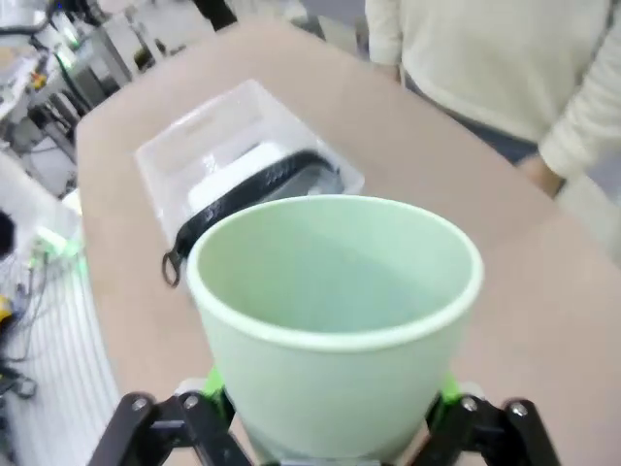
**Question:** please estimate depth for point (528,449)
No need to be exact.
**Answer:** Point (528,449) sits about 70 mm away.

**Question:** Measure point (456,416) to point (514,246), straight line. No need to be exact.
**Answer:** Looks like 302 mm.

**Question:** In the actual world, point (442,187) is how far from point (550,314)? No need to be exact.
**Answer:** I get 192 mm.

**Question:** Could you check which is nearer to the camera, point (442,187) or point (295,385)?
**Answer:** Point (295,385) is closer.

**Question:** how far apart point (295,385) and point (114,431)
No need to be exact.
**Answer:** That's roughly 55 mm.

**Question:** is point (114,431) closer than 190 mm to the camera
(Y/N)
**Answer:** Y

